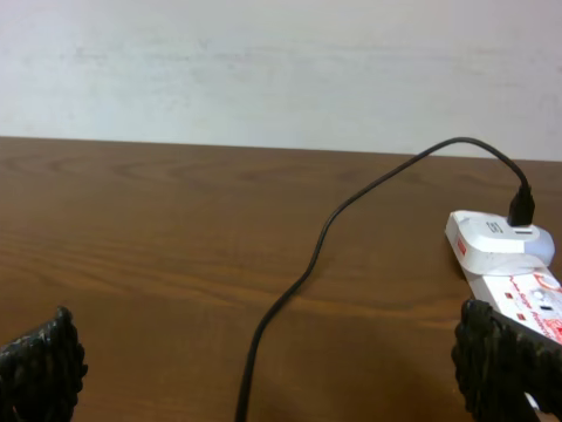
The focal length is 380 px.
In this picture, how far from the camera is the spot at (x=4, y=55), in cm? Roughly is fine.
60 cm
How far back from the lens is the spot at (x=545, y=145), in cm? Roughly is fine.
58 cm
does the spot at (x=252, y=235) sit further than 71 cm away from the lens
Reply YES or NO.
NO
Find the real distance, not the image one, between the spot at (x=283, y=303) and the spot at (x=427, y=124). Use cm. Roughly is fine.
39 cm
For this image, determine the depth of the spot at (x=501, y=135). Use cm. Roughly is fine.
58 cm
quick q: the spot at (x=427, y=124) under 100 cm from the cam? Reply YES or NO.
YES
